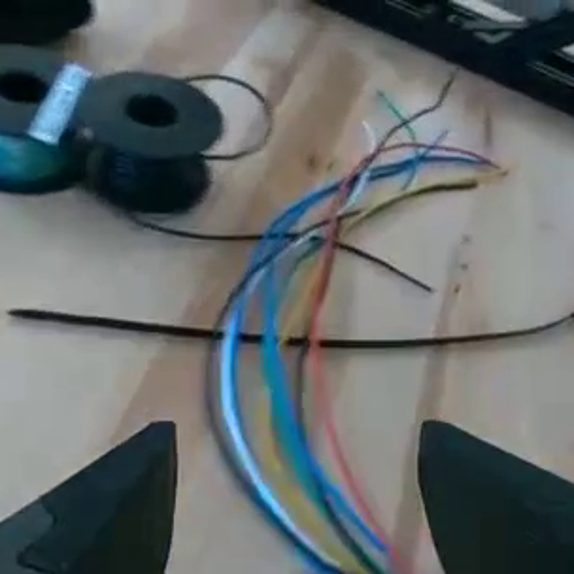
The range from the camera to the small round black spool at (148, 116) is 29.3 cm.
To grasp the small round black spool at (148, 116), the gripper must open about 5.5 cm.
